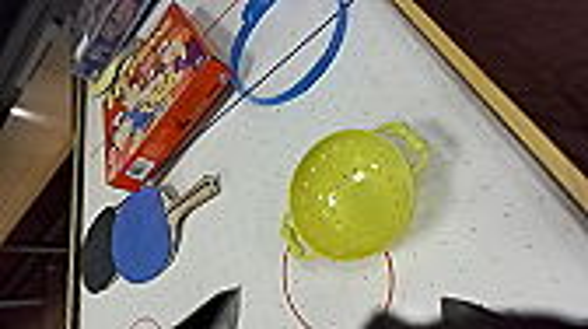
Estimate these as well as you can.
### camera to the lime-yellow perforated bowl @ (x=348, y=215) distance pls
0.312 meters

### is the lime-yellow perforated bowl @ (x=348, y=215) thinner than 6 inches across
Yes

